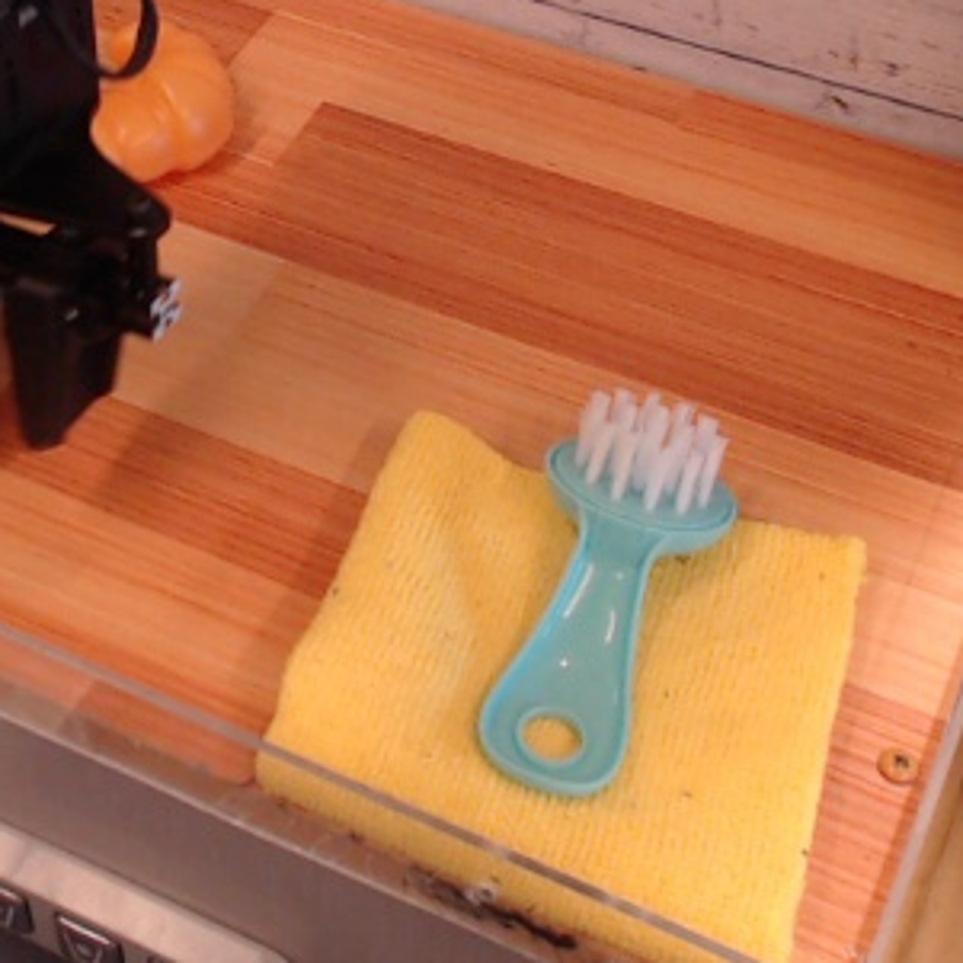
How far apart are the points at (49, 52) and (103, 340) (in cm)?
6.7
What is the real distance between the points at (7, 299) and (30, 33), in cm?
5.4
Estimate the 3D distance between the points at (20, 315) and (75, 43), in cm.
5.8
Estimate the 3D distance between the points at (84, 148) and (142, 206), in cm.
2.5
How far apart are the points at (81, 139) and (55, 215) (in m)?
0.03
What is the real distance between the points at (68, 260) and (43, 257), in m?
0.006
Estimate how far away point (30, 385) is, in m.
0.41
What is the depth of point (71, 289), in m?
0.39
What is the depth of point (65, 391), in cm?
40.8
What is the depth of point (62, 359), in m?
0.40
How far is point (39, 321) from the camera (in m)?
0.40
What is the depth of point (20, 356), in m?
0.41
